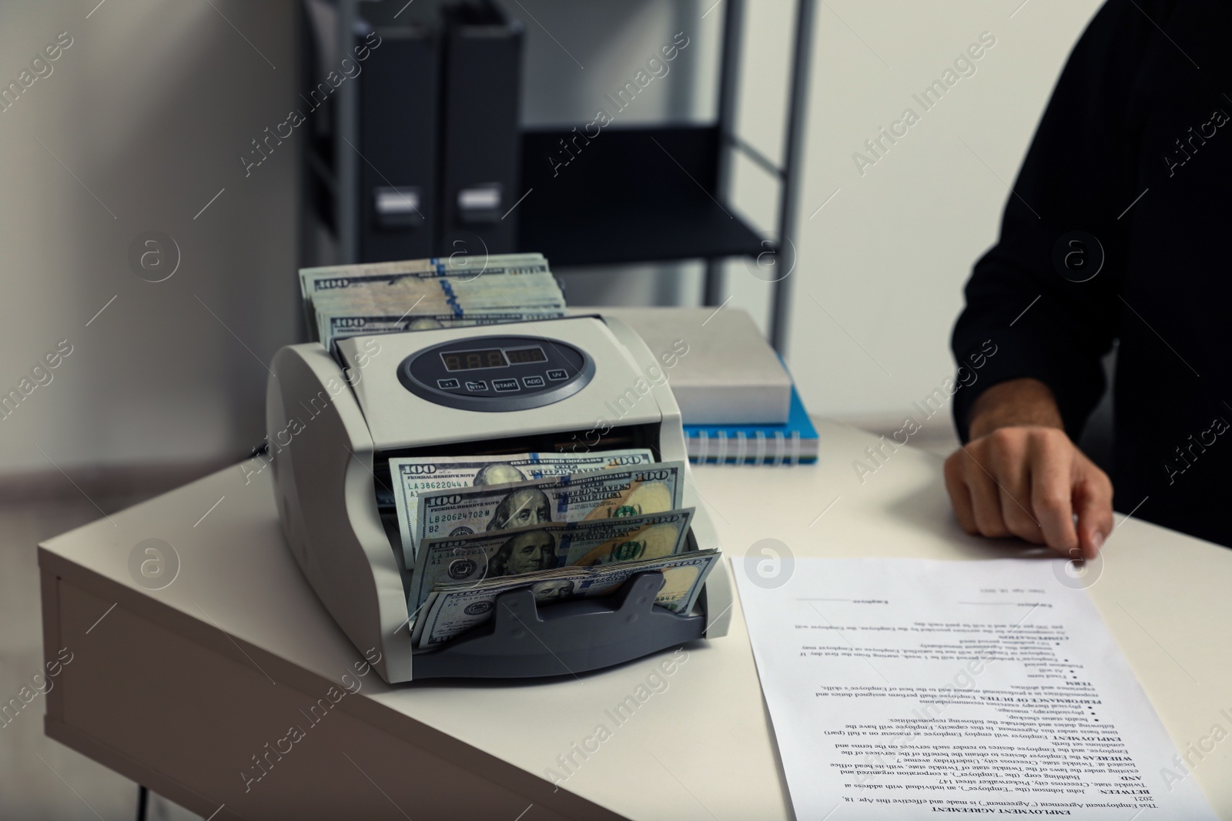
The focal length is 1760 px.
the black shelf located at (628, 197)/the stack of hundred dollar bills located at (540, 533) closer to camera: The stack of hundred dollar bills
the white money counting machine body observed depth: 92.3 cm
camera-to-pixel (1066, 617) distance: 99.7 cm
